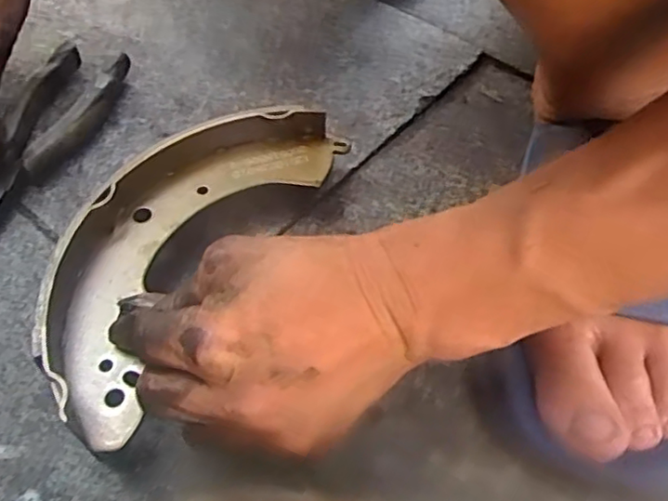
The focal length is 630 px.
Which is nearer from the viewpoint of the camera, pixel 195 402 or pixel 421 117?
pixel 195 402

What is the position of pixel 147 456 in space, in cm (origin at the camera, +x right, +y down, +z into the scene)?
(-8.4, 9.3, 27.8)

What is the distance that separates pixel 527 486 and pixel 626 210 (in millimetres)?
131

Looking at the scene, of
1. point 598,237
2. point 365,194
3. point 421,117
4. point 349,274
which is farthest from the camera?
point 421,117

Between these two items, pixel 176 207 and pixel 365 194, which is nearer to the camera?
pixel 176 207

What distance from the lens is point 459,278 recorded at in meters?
0.232

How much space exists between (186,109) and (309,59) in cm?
9.7

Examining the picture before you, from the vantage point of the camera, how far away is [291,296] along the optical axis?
23.2cm

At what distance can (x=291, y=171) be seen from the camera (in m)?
0.354

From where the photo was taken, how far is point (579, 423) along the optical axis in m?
0.259

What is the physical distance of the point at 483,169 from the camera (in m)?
0.389

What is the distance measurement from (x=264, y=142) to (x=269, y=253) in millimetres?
132

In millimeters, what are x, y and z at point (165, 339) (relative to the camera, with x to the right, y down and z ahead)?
(-63, 33, 231)

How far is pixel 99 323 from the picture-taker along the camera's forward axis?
292mm

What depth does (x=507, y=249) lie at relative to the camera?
0.224 metres

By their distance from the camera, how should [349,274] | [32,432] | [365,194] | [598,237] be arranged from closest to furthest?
[598,237] < [349,274] < [32,432] < [365,194]

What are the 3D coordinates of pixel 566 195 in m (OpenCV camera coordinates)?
(0.078, -0.019, 0.218)

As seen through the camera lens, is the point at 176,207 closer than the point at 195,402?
No

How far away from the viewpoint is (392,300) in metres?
0.240

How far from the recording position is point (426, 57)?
45.1cm

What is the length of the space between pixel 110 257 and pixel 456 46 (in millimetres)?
287

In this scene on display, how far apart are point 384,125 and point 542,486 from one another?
9.21 inches

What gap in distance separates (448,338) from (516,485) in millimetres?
80
